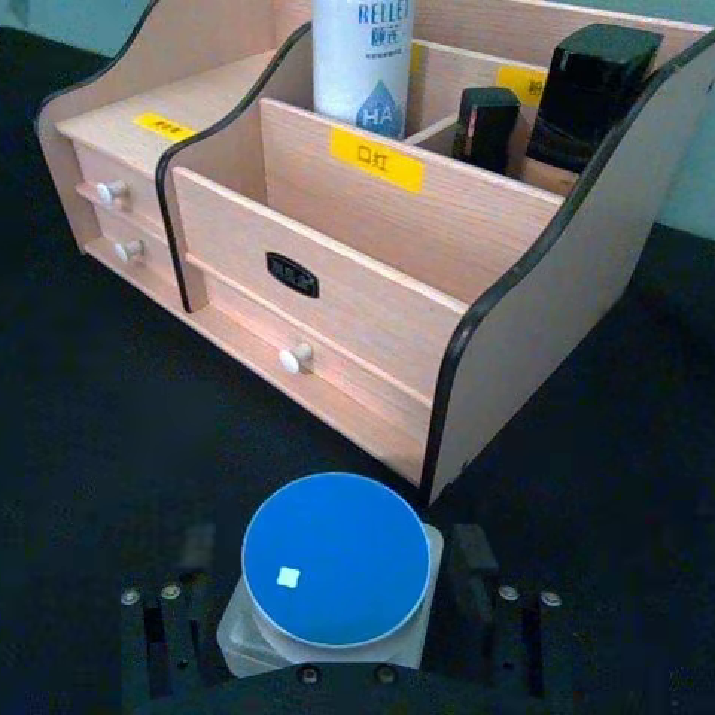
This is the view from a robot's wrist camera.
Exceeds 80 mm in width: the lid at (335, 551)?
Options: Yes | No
No

